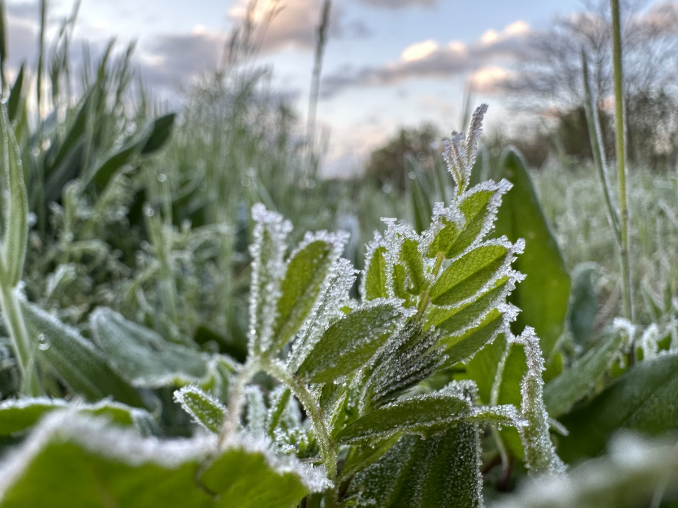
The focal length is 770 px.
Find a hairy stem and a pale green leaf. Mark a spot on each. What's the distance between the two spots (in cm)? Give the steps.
Hairy stem: at (309, 410), depth ≈ 10.4 cm
Pale green leaf: at (265, 275), depth ≈ 9.3 cm
Difference in the image plane ≈ 1.9 cm
Depth difference = 10.4 − 9.3 = 1.1 cm
Straight-line distance = √(difference in the image plane² + depth difference²) = √(1.9² + 1.1²) = 2.2 cm
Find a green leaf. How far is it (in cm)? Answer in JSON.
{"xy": [533, 256], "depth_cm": 18.0}
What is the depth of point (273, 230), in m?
0.09
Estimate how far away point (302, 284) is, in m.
0.10
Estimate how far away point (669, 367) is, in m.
0.15
